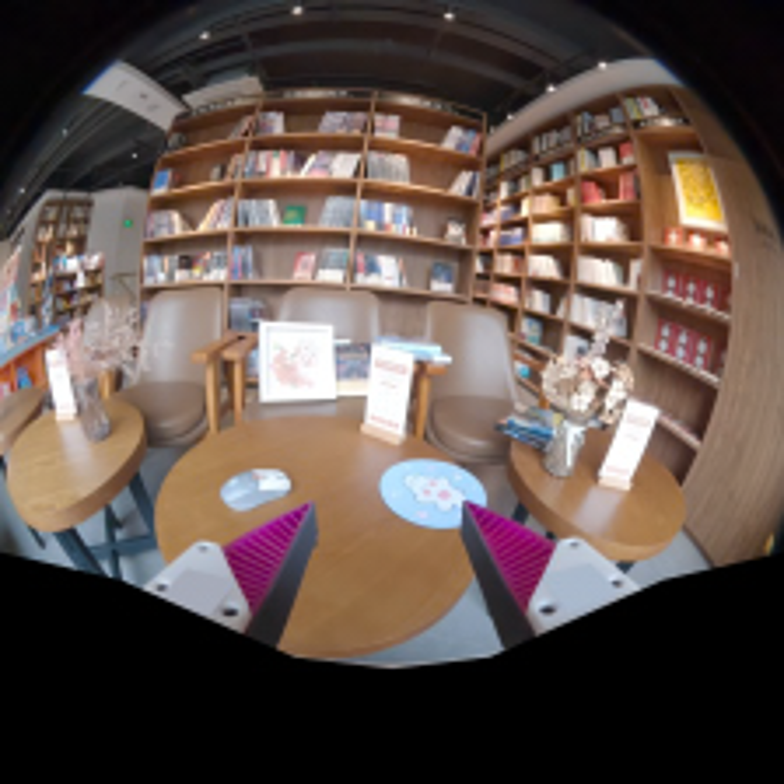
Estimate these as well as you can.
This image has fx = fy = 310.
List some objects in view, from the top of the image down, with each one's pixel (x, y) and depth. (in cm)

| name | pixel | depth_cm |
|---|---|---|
| wooden bookshelf | [446, 145] | 159.8 |
| book | [292, 215] | 187.6 |
| book | [306, 260] | 206.2 |
| book | [442, 278] | 214.3 |
| brown leather chair | [355, 316] | 125.7 |
| book | [351, 358] | 119.8 |
| white framed picture | [295, 362] | 107.2 |
| white sign with wooden base | [390, 383] | 68.0 |
| brown leather chair | [474, 390] | 135.6 |
| brown leather chair | [176, 390] | 101.4 |
| glass vase | [561, 453] | 60.4 |
| white sign with wooden base | [621, 463] | 57.0 |
| computer mouse | [253, 488] | 44.1 |
| round blue mouse pad | [421, 491] | 54.6 |

